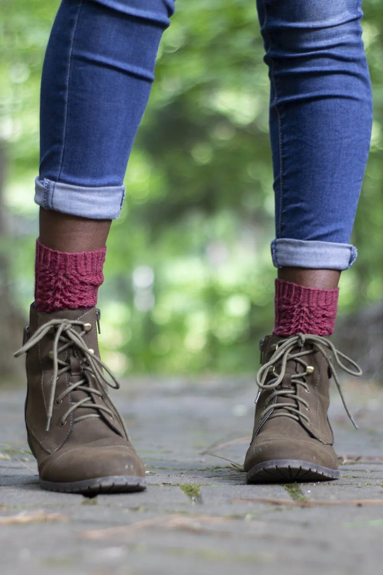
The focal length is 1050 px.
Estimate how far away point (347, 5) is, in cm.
113.3
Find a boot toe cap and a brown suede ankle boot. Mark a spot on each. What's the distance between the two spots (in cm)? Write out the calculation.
Boot toe cap: at (92, 464), depth ≈ 99.2 cm
Brown suede ankle boot: at (75, 408), depth ≈ 105.7 cm
Offset in the image plane ≈ 5.1 cm
Depth offset = 105.7 - 99.2 = 6.5 cm
Distance = √(offset in the image plane² + depth offset²) = √(5.1² + 6.5²) = 8.3 cm
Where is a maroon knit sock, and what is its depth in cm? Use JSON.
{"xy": [67, 279], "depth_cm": 106.5}
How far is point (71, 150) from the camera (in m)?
1.048
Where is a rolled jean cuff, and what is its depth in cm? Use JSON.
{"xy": [80, 199], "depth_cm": 105.2}
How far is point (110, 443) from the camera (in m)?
1.029
